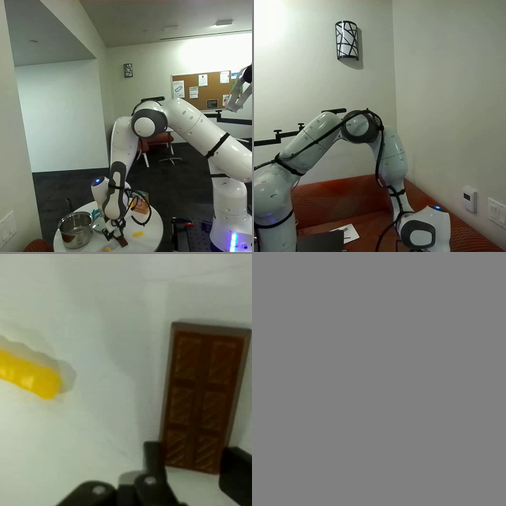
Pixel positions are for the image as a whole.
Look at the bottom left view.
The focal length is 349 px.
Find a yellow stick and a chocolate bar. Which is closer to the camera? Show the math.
Yellow stick: pixel (7, 367), depth ≈ 16.9 cm
Chocolate bar: pixel (204, 392), depth ≈ 14.8 cm
Compare the depths: 14.8 < 16.9
Answer: chocolate bar
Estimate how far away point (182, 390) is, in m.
0.15
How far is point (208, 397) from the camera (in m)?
0.15
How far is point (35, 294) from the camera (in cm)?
16.6
